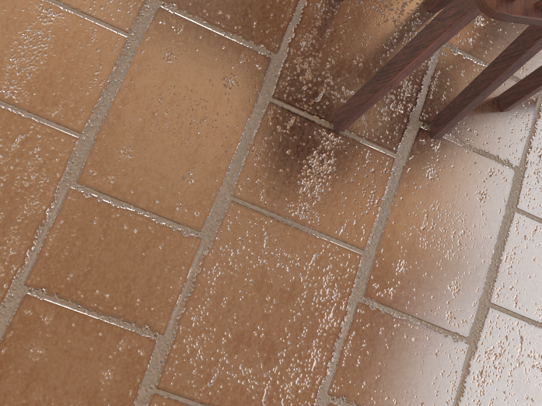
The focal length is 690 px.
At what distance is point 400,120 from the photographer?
2.00 metres

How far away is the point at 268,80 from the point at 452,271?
2.51ft

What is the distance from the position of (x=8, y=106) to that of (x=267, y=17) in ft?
2.39

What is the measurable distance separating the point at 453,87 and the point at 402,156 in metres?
0.29

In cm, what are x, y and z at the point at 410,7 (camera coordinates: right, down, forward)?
(42, -60, 206)

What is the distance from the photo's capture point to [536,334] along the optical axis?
2.02 metres

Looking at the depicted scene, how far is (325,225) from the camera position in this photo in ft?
6.26

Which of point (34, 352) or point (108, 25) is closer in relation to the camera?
point (34, 352)

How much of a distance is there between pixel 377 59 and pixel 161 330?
3.20 ft

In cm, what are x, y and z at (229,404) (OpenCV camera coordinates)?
(-10, 51, 179)

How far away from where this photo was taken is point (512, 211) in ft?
6.73

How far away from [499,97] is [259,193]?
82 cm

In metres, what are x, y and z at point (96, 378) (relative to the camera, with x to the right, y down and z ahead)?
(-0.42, 0.42, 1.73)

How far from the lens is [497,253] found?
2023mm

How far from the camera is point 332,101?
77.1 inches

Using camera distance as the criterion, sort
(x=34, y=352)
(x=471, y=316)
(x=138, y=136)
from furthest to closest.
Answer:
(x=471, y=316) → (x=138, y=136) → (x=34, y=352)

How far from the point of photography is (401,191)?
197 centimetres

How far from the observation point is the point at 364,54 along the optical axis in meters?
2.00

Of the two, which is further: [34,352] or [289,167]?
[289,167]

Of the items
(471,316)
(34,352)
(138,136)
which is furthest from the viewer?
(471,316)

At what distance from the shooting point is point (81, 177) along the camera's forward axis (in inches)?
69.9

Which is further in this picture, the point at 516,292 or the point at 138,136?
the point at 516,292

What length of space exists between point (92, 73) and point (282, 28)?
1.77 ft
